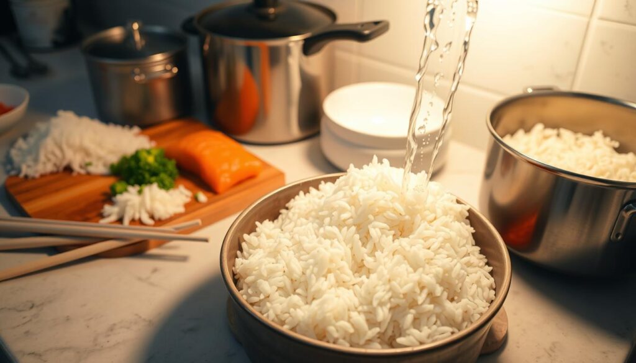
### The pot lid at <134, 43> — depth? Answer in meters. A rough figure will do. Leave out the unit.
1.01

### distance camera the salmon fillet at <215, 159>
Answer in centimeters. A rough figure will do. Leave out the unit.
89

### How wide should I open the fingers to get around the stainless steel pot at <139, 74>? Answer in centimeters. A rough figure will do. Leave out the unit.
17

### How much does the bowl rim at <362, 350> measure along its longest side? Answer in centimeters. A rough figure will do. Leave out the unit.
23

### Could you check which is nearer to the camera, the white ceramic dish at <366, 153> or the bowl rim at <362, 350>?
bowl rim

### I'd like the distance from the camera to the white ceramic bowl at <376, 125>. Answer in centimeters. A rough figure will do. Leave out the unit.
97

